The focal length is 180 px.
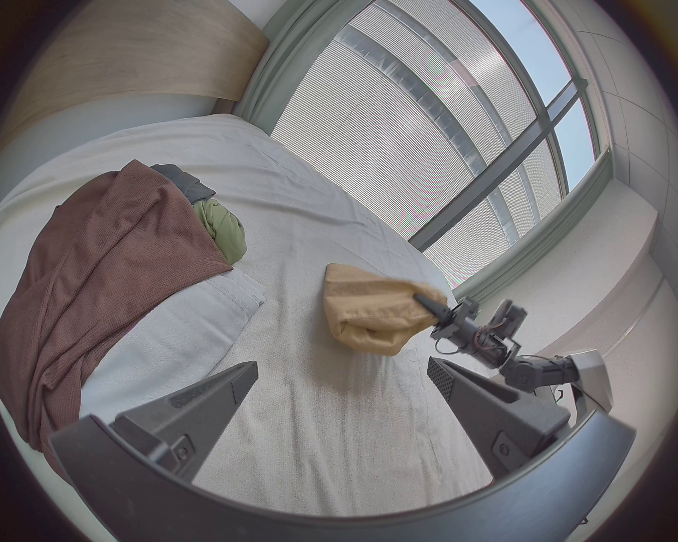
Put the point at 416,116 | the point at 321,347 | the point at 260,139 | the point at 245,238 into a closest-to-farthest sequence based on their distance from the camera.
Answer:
the point at 321,347 < the point at 245,238 < the point at 260,139 < the point at 416,116

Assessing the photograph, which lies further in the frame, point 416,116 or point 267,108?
point 416,116

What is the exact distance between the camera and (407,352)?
17.28 inches

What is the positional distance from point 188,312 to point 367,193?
1.244m

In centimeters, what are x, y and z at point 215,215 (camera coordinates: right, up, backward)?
(-19.7, 8.9, -25.2)

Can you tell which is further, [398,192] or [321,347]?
[398,192]

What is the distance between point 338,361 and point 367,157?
1.172 m

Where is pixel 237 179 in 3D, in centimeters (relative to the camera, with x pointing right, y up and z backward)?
(-27.0, 24.6, -42.1)

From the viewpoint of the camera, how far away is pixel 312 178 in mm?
835

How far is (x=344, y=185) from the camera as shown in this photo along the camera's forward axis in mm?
1158

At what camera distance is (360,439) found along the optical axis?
0.735ft

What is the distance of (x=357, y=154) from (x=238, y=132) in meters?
0.703

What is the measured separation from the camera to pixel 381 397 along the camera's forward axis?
0.305 metres

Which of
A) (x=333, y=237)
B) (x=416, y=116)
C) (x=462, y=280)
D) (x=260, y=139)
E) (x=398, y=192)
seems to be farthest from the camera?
(x=462, y=280)

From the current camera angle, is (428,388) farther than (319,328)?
Yes

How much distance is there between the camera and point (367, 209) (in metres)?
1.128

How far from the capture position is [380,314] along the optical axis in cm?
28.5

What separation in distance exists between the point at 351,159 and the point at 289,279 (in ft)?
3.376

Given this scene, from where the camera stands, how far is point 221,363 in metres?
0.188

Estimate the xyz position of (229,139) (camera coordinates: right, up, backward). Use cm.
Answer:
(-41.2, 49.9, -53.3)

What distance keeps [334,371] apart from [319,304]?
129 mm

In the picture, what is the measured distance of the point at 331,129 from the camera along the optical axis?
92.6cm

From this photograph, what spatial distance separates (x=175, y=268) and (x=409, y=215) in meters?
1.436
